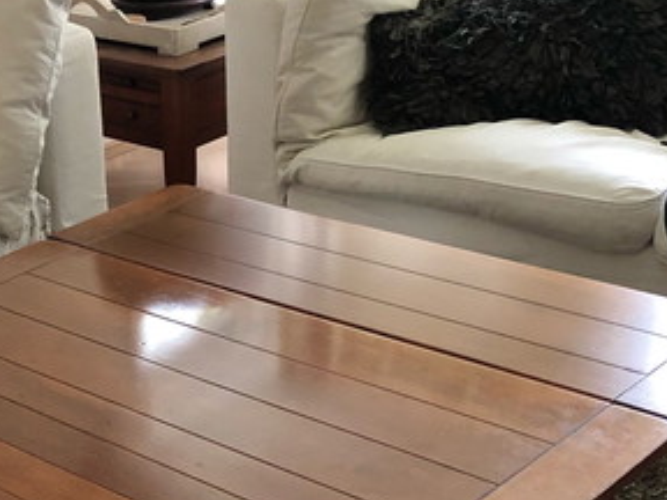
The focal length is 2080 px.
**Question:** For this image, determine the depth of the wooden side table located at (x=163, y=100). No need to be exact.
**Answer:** About 384 cm.

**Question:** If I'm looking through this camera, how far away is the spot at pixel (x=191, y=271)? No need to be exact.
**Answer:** About 292 cm.

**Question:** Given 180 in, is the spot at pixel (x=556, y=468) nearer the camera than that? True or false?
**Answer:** True.

